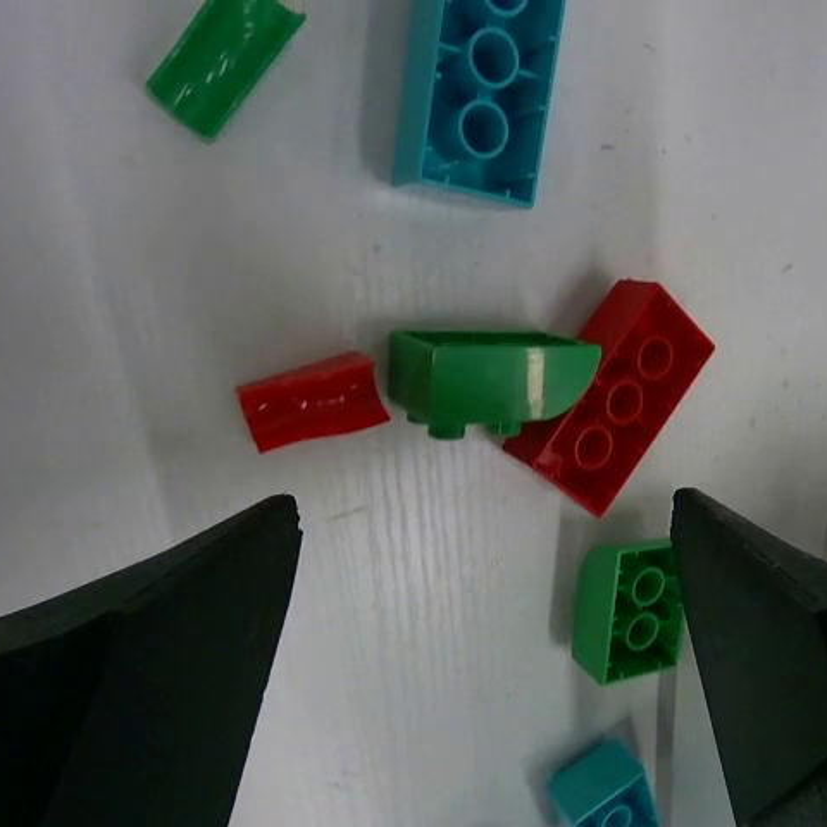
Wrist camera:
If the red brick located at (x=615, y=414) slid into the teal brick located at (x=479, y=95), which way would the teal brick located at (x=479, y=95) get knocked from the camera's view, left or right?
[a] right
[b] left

b

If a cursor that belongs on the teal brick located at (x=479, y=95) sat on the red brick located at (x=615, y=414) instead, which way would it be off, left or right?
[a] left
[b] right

b

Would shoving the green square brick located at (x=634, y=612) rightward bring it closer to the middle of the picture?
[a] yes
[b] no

b

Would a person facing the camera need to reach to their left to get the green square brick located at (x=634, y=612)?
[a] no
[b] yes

b

